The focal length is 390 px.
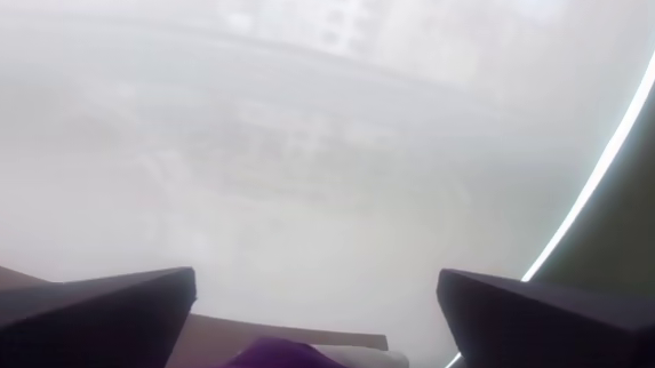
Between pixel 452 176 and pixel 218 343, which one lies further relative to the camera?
pixel 452 176

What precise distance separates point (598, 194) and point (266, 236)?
0.473 m

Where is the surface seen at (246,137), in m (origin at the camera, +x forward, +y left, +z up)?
(0.410, 0.086, 0.049)

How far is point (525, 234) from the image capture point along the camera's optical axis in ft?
1.741

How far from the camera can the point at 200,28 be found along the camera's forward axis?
339 mm

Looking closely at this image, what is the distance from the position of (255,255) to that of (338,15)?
0.307m

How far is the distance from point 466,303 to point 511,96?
0.383 m

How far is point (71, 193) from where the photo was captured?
41.6 centimetres

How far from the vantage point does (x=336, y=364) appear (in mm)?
276

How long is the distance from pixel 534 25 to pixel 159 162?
44.1cm

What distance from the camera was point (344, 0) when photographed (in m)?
0.340

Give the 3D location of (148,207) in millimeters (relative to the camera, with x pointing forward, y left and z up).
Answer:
(437, 215, -29)

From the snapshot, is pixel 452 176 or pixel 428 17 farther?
pixel 452 176

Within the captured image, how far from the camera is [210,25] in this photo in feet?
1.113

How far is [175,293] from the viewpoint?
91 mm

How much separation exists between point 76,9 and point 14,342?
15.56 inches

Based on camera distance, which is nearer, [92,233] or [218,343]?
[218,343]

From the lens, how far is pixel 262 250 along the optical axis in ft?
1.606

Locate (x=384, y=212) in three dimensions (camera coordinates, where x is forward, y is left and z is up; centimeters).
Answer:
(48.3, -7.1, -3.5)

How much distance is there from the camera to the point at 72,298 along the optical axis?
0.056m

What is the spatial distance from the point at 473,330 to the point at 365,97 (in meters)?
0.334
